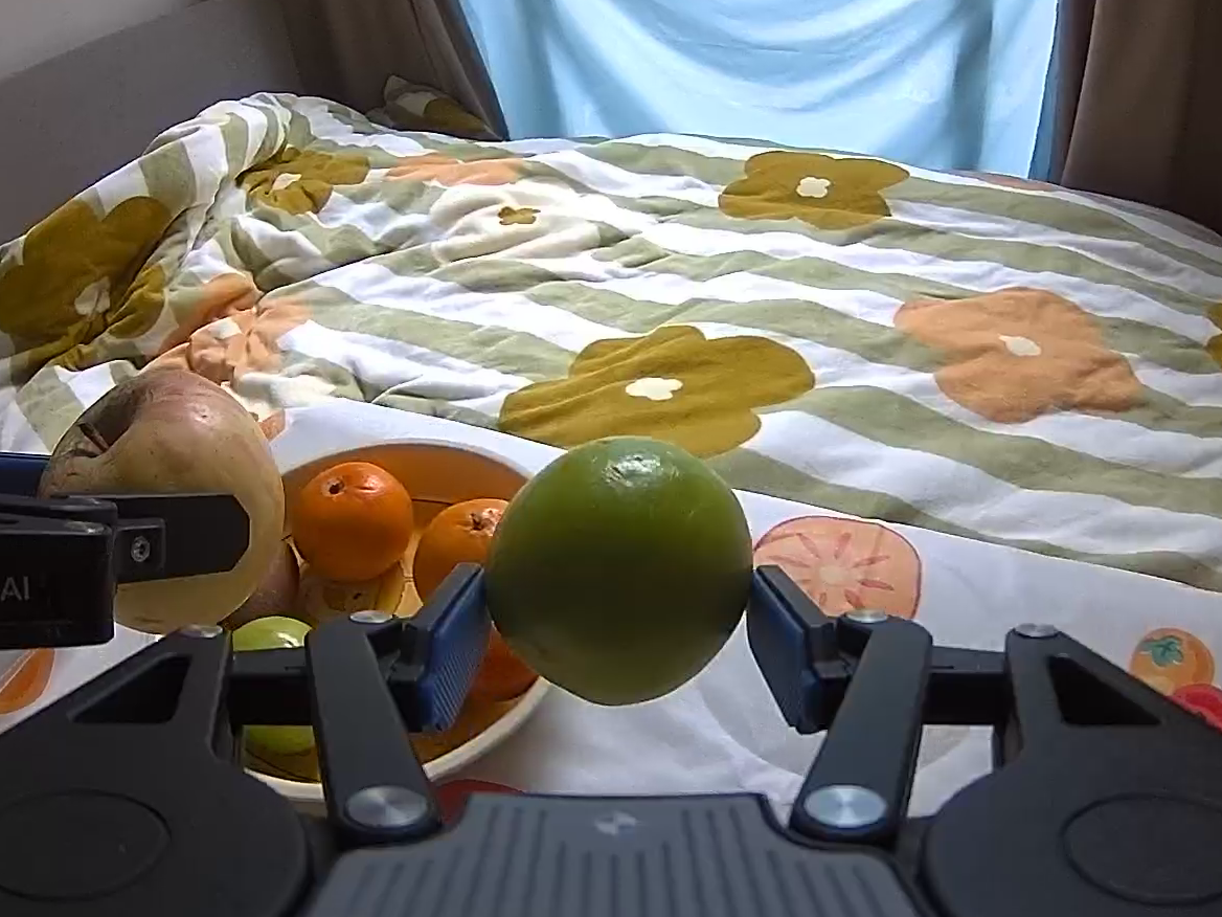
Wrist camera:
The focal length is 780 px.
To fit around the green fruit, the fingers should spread 4.6 cm.
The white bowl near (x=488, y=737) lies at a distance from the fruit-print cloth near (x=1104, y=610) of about 27.7 cm.
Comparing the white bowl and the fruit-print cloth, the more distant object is the fruit-print cloth.
